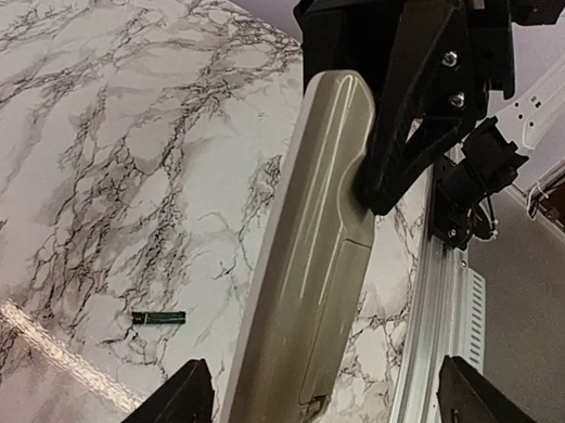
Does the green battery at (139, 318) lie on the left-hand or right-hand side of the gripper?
Left
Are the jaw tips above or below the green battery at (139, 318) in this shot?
Below
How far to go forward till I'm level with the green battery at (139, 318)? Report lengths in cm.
12 centimeters
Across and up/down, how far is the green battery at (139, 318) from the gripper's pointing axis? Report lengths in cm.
Left by 14 centimeters and down by 10 centimeters
